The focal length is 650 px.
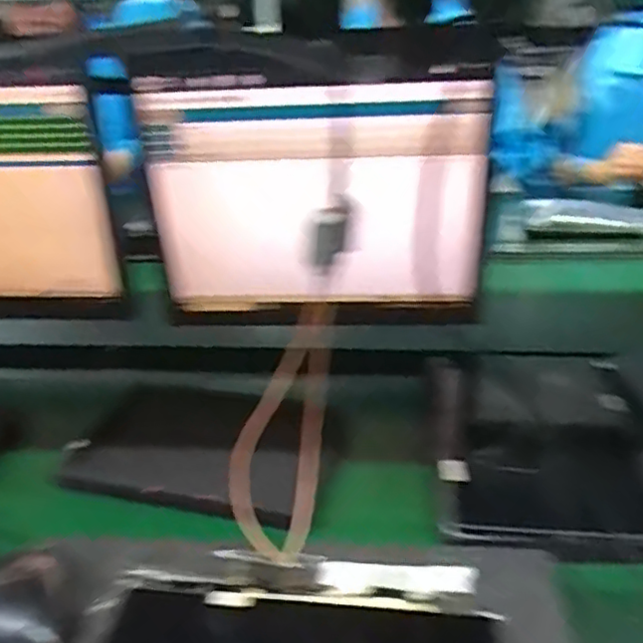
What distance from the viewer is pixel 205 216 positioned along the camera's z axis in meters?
0.73

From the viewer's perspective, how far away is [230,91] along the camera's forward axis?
63.3 cm

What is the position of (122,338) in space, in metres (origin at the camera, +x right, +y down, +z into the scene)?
(-0.238, 0.021, 0.777)

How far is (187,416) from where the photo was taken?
2.408 ft

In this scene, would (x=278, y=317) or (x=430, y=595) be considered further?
(x=278, y=317)

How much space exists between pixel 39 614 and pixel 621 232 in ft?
3.32

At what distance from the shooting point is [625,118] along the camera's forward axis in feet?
4.59

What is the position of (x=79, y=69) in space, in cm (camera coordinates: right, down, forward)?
(-25.0, -26.1, 66.9)

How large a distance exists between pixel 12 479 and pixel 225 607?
0.27 meters

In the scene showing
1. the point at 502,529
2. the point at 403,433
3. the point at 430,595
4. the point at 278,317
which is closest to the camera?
the point at 430,595

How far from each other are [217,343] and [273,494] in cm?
22.2

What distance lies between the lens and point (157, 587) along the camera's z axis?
0.45m

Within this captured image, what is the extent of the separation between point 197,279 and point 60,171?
7.59 inches

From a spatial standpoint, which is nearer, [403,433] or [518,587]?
[518,587]

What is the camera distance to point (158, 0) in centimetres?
34.2

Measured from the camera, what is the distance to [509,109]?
1.30m

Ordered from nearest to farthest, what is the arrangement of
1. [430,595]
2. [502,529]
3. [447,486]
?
[430,595], [502,529], [447,486]

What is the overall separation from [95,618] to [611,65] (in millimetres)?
1334

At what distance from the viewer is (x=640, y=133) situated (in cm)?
139.3

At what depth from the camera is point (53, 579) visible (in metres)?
0.45

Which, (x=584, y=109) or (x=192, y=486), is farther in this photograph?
(x=584, y=109)

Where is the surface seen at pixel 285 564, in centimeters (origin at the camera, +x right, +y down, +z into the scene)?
(-2.6, 17.7, 47.1)

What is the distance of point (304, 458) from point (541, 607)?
0.20 m
